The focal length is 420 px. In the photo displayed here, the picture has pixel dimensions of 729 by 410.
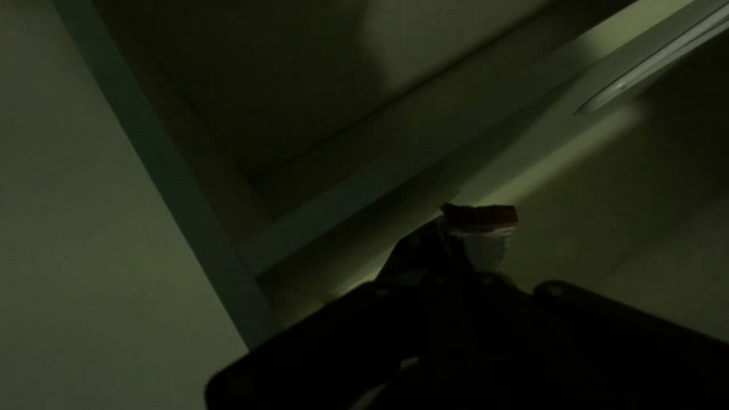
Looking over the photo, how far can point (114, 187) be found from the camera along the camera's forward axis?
1.692ft

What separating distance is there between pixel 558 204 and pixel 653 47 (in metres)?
0.35

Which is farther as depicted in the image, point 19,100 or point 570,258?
point 570,258

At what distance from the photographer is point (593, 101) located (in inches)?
10.74

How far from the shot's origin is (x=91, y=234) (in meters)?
0.52

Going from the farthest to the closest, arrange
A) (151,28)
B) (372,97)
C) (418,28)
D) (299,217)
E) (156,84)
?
1. (372,97)
2. (418,28)
3. (151,28)
4. (156,84)
5. (299,217)

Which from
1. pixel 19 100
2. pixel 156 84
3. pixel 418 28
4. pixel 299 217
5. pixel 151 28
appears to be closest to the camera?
pixel 299 217

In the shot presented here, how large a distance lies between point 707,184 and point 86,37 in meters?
0.70

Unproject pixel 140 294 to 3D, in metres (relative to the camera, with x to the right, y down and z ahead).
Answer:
(-0.284, 0.110, 0.525)

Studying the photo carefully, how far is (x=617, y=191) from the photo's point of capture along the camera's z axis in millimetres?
569

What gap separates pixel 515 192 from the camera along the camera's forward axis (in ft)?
1.86

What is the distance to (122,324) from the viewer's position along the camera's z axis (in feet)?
1.69

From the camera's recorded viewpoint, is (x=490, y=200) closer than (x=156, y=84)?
No

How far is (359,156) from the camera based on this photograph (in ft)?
1.86

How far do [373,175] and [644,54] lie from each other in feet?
0.64

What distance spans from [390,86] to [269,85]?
0.19 meters

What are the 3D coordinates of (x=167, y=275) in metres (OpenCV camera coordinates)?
(-0.254, 0.088, 0.533)

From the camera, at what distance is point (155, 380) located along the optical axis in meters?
0.51

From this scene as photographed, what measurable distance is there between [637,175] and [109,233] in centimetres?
70.4

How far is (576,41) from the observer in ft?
0.57

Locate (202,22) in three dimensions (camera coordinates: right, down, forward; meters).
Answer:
(-0.117, -0.132, 0.298)

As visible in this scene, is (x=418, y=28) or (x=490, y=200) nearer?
(x=418, y=28)

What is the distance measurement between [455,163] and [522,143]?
114 mm
